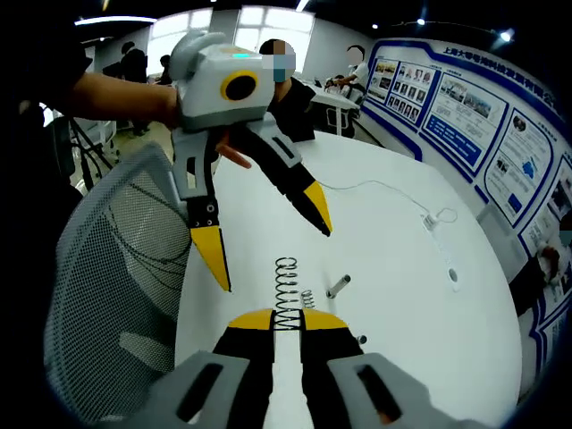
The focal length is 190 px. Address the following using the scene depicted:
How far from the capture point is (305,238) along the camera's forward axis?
0.341 metres

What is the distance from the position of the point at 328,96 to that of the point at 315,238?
6.850 ft

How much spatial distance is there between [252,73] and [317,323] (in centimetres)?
16.0

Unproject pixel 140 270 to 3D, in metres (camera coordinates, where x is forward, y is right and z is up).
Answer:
(0.217, -0.229, -0.076)

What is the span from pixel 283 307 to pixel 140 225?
0.249m

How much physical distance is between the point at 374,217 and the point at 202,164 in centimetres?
40.0

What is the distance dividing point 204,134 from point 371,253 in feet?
1.123

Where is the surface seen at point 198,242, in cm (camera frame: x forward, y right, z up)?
(12.2, -6.4, -1.5)

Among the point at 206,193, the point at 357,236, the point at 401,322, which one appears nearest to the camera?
the point at 206,193

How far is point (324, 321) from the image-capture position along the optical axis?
90mm

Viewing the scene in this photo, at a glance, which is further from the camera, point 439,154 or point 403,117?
point 403,117

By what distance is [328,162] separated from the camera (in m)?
0.566

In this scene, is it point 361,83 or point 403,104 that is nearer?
point 361,83

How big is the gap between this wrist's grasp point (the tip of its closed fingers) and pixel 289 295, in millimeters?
144

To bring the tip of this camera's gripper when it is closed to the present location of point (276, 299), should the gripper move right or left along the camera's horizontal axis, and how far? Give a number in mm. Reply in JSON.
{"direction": "left", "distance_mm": 22}

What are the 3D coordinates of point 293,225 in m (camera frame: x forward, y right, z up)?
(0.357, 0.008, -0.009)

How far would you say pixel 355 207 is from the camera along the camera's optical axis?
0.432 metres

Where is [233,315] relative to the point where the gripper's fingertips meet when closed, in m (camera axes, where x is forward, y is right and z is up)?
(0.098, -0.079, -0.066)

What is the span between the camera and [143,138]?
205.7 centimetres

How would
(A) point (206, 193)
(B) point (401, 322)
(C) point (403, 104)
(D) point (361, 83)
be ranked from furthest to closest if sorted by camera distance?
(C) point (403, 104) → (D) point (361, 83) → (B) point (401, 322) → (A) point (206, 193)

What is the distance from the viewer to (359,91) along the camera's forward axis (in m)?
2.063

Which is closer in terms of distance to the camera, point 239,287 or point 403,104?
point 239,287

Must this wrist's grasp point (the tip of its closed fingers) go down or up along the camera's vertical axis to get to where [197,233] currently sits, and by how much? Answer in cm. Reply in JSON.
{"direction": "up", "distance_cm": 5.3}

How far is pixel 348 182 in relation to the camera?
19.82 inches

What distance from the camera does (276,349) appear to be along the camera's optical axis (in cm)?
20.4

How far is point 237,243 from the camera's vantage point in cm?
30.6

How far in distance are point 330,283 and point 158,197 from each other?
0.317 meters
